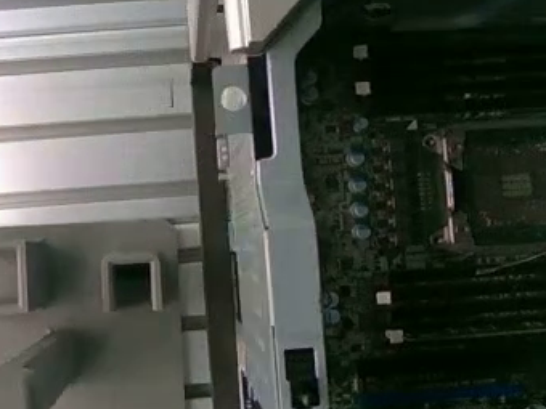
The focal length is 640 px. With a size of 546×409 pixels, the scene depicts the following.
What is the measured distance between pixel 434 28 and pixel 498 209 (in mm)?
110

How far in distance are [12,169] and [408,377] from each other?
25.7 cm

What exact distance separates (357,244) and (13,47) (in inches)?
9.09

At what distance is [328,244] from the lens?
36.5 cm

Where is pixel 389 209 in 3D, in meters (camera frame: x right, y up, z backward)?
(0.065, -0.003, -0.370)

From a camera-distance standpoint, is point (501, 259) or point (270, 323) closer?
point (270, 323)

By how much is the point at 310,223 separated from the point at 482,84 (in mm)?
216

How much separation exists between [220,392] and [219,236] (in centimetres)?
8.7

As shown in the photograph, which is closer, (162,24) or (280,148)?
(280,148)

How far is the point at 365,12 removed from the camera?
33.8 centimetres

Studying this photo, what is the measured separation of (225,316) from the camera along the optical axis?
353 mm

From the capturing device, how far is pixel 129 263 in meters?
0.32

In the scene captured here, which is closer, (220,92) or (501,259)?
(220,92)

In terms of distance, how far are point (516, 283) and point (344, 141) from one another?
12.6 centimetres

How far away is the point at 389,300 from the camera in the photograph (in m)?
0.35

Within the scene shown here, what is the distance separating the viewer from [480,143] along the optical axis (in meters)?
0.38

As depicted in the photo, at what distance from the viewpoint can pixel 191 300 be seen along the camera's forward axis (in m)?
0.37

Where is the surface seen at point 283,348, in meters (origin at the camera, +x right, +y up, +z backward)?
(0.003, -0.047, -0.206)

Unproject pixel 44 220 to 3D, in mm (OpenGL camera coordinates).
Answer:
(-133, -9, -358)

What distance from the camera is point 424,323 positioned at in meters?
0.37

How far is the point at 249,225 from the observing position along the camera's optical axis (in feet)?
0.81
